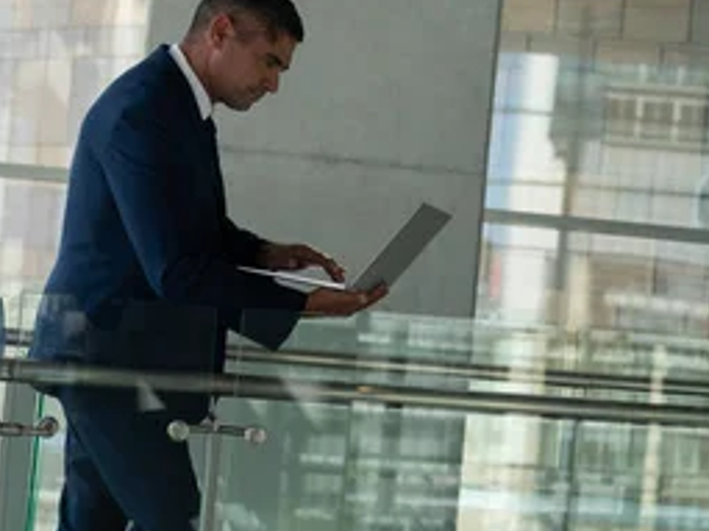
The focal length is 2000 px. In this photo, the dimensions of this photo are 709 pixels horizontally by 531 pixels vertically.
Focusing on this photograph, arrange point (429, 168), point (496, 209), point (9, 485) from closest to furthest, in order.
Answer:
point (9, 485) → point (429, 168) → point (496, 209)

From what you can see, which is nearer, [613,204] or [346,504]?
[346,504]

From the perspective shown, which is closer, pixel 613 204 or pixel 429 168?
pixel 429 168

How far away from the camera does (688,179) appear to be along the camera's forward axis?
33.0ft

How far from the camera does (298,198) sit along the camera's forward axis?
748 cm

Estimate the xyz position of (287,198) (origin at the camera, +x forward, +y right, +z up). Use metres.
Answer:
(7.48, -0.25, 0.25)

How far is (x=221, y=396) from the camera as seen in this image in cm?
440

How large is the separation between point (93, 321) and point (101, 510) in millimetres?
419

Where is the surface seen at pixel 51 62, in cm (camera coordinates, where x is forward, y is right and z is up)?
(1049, -155, 104)

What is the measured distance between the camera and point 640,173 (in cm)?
1005

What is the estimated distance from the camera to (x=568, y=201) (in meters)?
9.98

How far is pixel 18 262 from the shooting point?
1018cm

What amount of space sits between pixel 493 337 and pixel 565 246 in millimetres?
5350

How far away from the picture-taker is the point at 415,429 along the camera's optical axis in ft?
14.9

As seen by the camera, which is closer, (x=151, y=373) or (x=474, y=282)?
(x=151, y=373)

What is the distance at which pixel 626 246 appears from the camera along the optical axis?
997 cm

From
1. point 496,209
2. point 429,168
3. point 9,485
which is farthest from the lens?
point 496,209

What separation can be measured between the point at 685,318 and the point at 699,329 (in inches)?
3.5

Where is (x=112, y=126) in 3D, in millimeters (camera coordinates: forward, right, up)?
(4632, -549, 317)

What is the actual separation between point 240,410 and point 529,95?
586cm

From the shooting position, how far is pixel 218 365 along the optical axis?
441cm

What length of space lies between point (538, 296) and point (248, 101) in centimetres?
489

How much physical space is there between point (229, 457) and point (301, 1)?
340 centimetres
